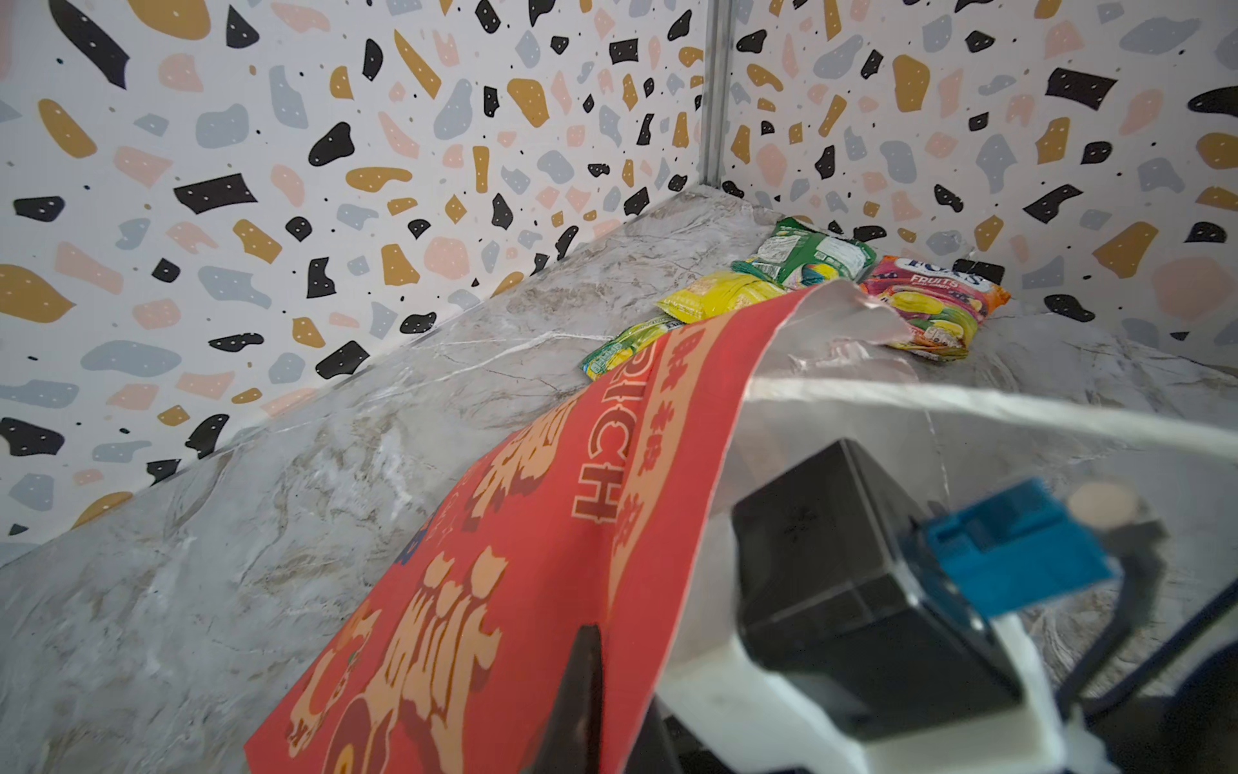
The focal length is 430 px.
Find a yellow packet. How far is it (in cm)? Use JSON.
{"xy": [724, 291], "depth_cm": 46.7}
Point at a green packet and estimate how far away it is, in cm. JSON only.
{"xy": [801, 256], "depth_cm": 51.8}
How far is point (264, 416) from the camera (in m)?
0.474
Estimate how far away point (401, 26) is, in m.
0.418
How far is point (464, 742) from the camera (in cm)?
10.4
